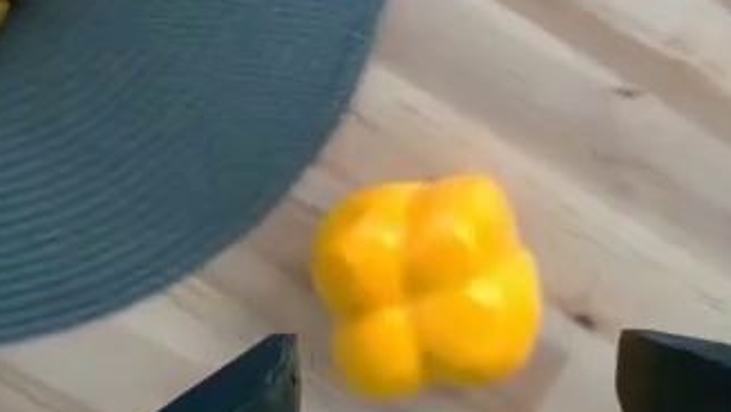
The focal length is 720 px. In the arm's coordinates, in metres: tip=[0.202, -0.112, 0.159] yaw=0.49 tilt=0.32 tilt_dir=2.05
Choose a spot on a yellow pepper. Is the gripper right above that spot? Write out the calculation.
Yellow pepper: pixel (423, 267)
Going straight down, the gripper lands at: (431, 285)
Gap right in the image ≈ -0.003 m
Gap up in the image ≈ 0.005 m
Image right, in the arm's axes = (cos(yaw), sin(yaw)) = (cos(0.49), sin(0.49)) = (0.882, 0.471)
Image up, in the arm's axes = (-sin(yaw), cos(yaw)) = (-0.471, 0.882)
Move = gap right × image right + gap up × image up = -0.003 × (0.882, 0.471) + 0.005 × (-0.471, 0.882) = (-0.005, 0.003) m
Goal = tip + move = (0.202, -0.112) + (-0.005, 0.003) = (0.197, -0.109) m
Distance to move = √((-0.005)² + 0.003²) = 0.006 m
Lined up (within 0.02 m)? 0.006 < 0.02, so yes
